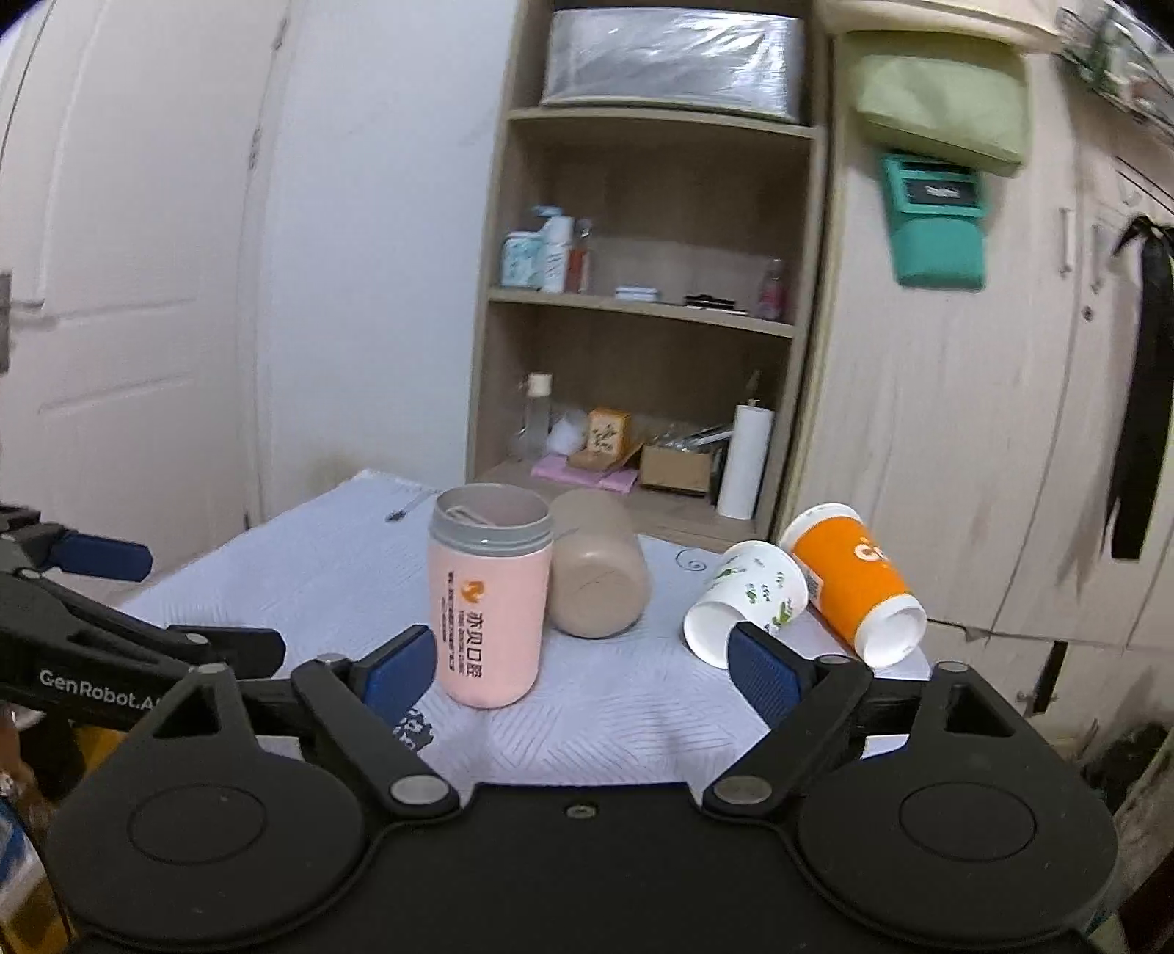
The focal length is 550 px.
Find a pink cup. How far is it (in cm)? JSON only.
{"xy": [491, 531], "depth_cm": 24.1}
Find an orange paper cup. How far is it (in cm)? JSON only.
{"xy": [858, 591], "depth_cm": 36.2}
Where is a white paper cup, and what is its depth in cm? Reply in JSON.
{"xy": [760, 588], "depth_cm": 34.3}
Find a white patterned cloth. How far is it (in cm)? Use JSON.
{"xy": [621, 710], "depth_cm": 29.8}
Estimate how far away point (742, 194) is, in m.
0.865
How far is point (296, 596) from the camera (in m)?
0.357
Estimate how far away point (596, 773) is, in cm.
25.0
